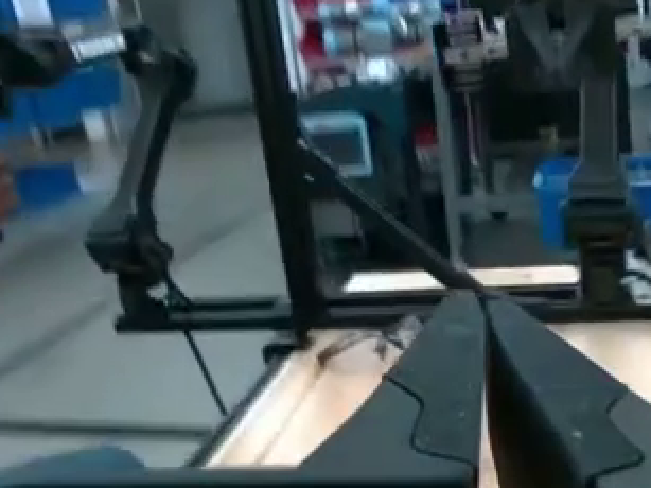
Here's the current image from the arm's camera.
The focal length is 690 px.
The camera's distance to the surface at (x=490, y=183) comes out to 3.08 meters.
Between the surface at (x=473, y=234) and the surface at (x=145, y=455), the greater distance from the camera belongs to the surface at (x=473, y=234).
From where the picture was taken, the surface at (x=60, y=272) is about 4.05 meters away.
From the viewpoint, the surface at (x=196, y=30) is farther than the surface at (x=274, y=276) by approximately 2.11 meters.
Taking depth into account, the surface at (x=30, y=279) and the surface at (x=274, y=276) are 1.50 meters apart.
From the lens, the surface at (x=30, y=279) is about 4.01 meters away.
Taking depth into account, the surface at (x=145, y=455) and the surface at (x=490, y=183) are 1.83 meters apart.
